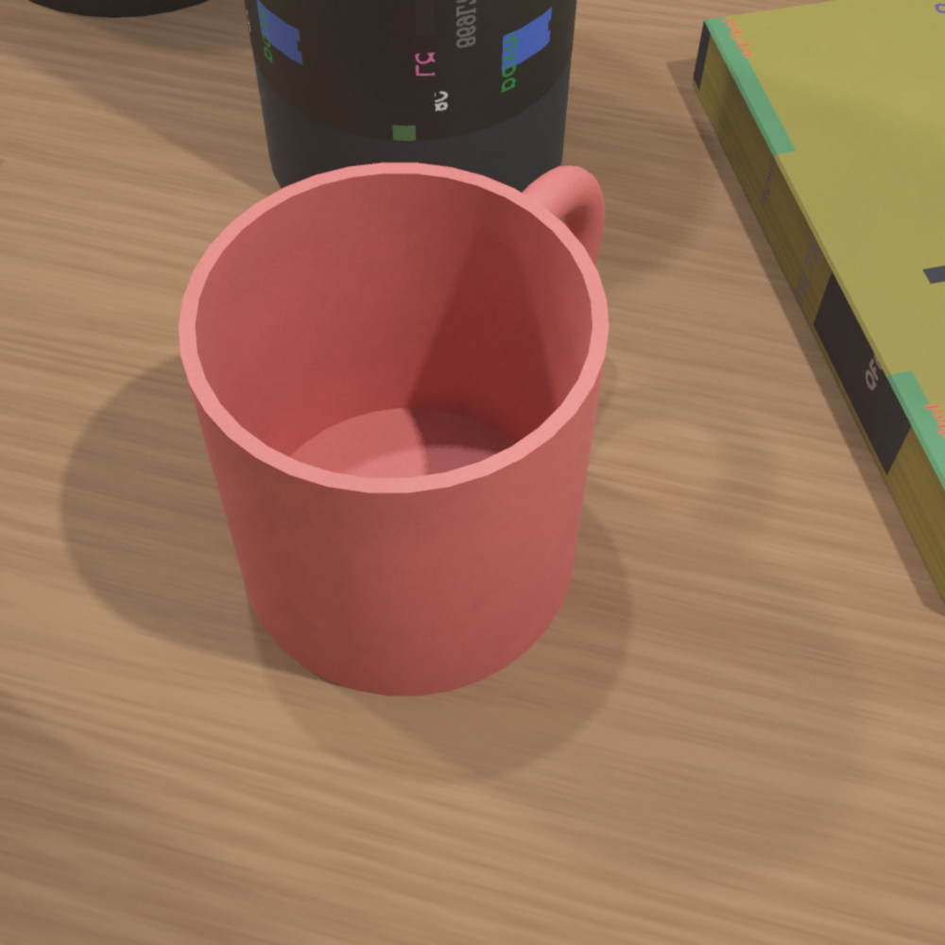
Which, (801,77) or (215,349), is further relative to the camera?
(801,77)

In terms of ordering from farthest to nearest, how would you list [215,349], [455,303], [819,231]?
[819,231] > [455,303] > [215,349]

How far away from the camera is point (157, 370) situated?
344 millimetres

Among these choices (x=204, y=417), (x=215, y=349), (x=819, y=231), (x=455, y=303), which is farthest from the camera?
(x=819, y=231)

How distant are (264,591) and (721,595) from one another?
0.351 ft

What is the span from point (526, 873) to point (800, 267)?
177 millimetres

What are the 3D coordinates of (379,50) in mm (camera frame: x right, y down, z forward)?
(-22, -100, 312)

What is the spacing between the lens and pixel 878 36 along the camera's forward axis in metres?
0.383

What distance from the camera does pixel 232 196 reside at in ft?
1.245

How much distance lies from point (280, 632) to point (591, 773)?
0.075m

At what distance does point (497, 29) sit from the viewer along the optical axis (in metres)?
0.314

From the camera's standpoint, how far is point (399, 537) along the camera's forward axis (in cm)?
23.6

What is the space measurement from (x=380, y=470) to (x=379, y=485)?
3.87 inches

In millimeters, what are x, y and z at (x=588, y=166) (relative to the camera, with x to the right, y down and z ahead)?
(34, -90, 388)

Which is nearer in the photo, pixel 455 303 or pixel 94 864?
pixel 94 864

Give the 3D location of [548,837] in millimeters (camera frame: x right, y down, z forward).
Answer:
(16, 77, 277)

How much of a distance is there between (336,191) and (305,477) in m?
0.072

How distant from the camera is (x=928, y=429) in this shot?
0.306 metres

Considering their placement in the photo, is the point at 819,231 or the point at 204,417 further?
the point at 819,231

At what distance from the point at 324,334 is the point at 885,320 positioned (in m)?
0.138

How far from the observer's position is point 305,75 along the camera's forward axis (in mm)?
328

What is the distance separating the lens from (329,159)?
0.348 m

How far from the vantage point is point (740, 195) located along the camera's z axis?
0.382 meters
